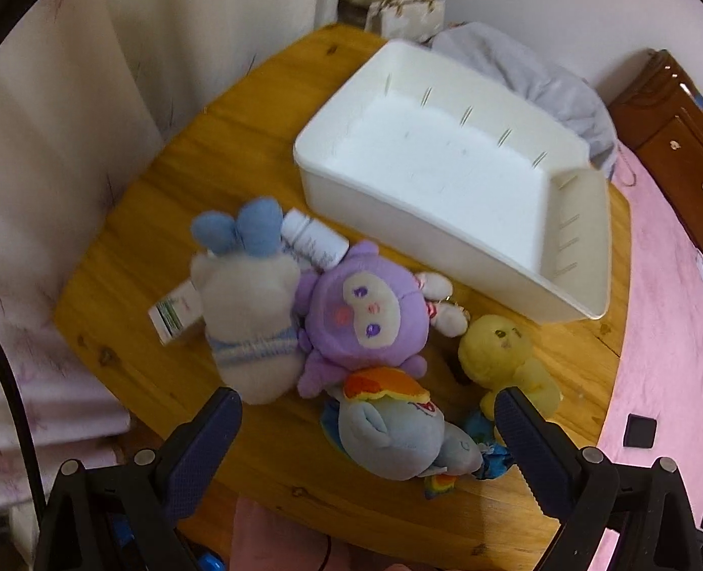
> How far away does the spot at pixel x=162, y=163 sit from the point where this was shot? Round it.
26cm
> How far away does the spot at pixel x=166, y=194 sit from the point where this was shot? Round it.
25cm
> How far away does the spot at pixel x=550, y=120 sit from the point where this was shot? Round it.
28cm
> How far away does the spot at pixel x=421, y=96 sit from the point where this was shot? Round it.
33cm
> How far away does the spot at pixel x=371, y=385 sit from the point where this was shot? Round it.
18cm
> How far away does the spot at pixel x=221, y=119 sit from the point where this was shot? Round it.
29cm
